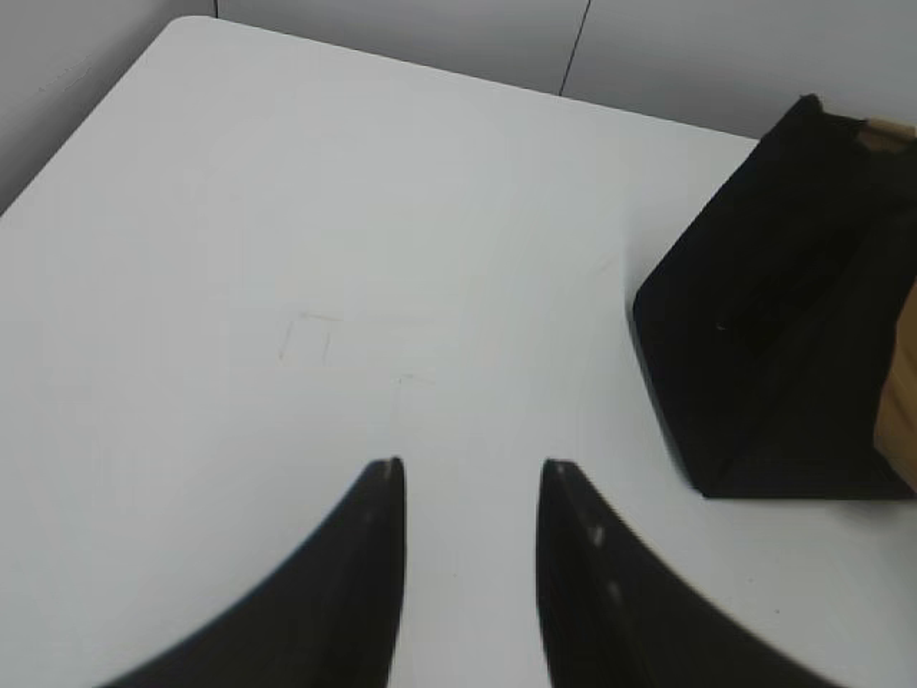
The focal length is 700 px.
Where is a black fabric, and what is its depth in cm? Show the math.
Pixel: (765, 316)
Opposite edges: (772, 497), (776, 126)
Size in the image = sqrt((776 - 772)^2 + (497 - 126)^2) = 371 px
Actual size: about 21.6 cm
Distance = focal length * actual size / size in the image = 700 * 21.6 / 371 = 40.8 cm
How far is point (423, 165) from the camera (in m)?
0.626
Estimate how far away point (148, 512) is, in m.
0.374
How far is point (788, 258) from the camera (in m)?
0.370
